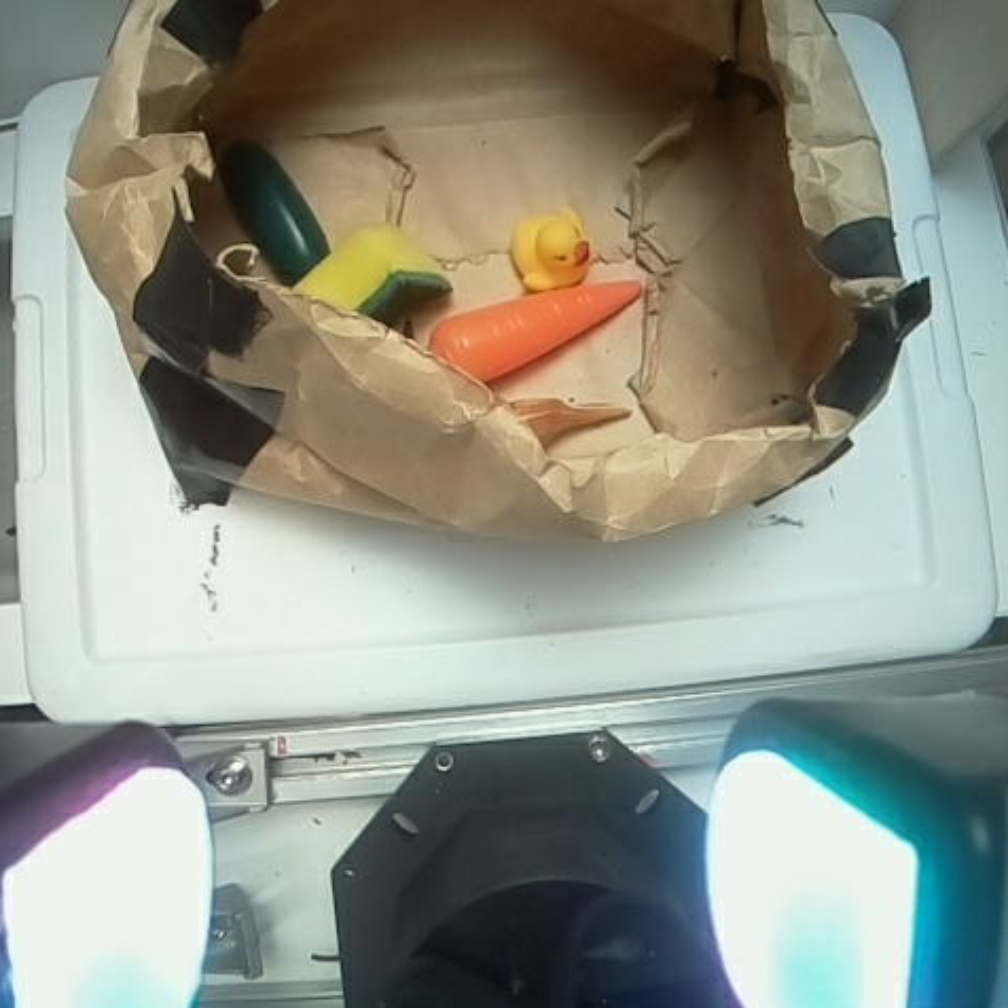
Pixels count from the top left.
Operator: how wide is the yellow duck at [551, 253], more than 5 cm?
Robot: No
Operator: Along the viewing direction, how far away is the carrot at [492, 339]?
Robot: 27.8 cm
